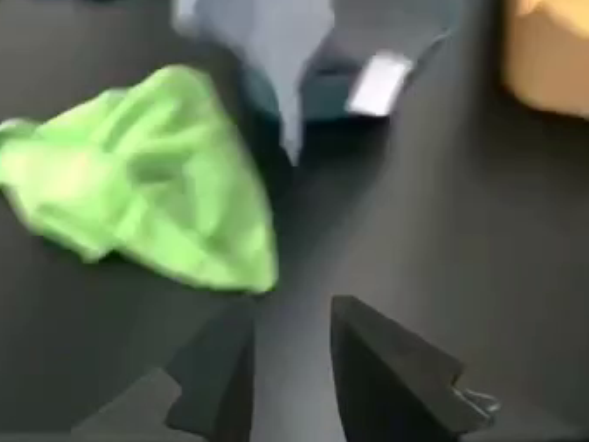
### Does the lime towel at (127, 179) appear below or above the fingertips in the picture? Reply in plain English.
In the picture, the lime towel at (127, 179) is above the fingertips.

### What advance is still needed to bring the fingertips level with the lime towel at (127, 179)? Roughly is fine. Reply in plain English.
Looking down the gripper's axis, the fingertips are behind the lime towel at (127, 179) by 37 centimetres.

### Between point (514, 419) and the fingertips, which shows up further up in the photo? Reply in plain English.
The fingertips are further up in the photo.

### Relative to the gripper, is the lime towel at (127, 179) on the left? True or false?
true

